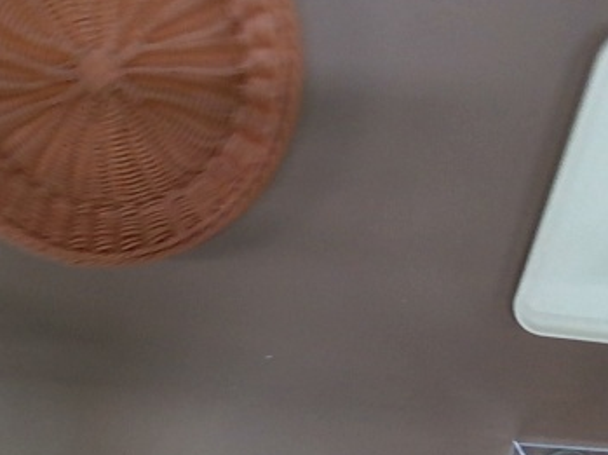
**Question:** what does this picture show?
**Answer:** a round woven basket and part of a white tray-like object on a plain brownish-grey surface.

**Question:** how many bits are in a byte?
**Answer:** eight bits

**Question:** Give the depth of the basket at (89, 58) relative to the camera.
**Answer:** From where the picture was taken, the basket at (89, 58) is about 20.1in away.

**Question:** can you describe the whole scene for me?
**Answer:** it's a slightly blurry view looking down at a plain brownish-grey surface. a round orange-brown wicker basket sits at the top left, and a pale tray-like thing with rounded corners is cut off at the right edge. a bit of something else just peeks in at the bottom right.

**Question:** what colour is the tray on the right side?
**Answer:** it's white.

